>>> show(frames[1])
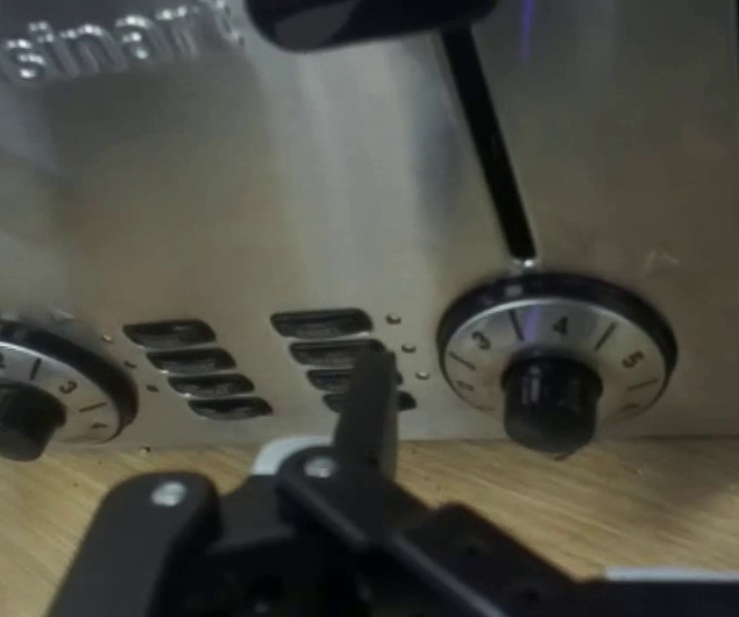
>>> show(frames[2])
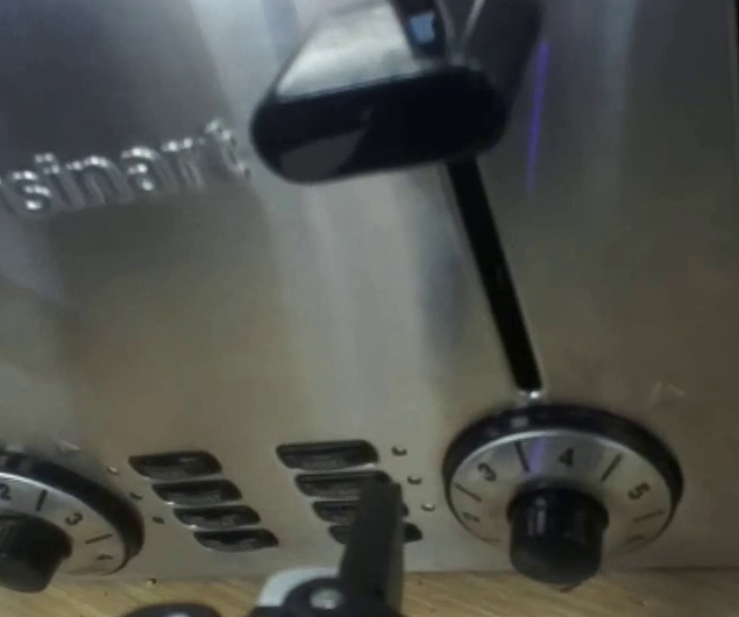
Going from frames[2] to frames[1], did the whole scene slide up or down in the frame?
up
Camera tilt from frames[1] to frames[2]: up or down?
up
